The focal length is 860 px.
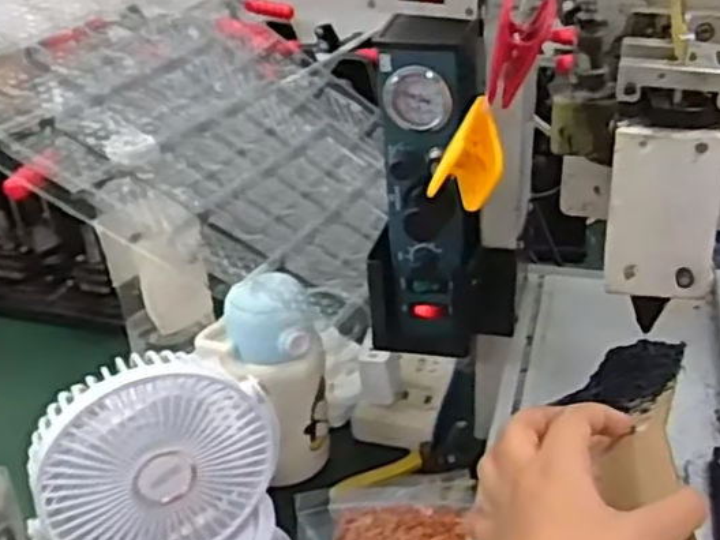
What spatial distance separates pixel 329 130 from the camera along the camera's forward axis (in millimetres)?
915

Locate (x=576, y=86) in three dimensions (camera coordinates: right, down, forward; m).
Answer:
(0.113, -0.096, 0.447)

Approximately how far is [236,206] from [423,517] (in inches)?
12.07

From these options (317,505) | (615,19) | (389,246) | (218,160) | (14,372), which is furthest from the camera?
(14,372)

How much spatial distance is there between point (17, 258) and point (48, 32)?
0.29 m

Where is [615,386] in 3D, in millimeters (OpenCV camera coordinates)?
(153, 70, 497)

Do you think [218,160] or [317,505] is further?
[218,160]

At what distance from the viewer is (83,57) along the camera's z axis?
0.81m

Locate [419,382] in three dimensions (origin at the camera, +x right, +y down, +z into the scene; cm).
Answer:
(5.7, 10.7, 81.5)

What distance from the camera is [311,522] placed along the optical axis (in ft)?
2.34

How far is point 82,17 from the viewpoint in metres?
0.85

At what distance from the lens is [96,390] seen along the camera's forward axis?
1.897 feet

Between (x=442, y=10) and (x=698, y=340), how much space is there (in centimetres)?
33.9

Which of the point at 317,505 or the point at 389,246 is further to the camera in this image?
the point at 317,505

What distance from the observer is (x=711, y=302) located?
0.71 meters

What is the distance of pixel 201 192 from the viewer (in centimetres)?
76.5

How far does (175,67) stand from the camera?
0.87 m

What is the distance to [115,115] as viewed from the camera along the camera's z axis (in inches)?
31.12

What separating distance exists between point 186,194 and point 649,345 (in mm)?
409

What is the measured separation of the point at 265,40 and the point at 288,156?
22.0cm

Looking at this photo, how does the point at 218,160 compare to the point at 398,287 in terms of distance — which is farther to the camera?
the point at 218,160

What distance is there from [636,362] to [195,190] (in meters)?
0.42

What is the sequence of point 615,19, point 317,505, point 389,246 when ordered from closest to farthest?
point 615,19, point 389,246, point 317,505
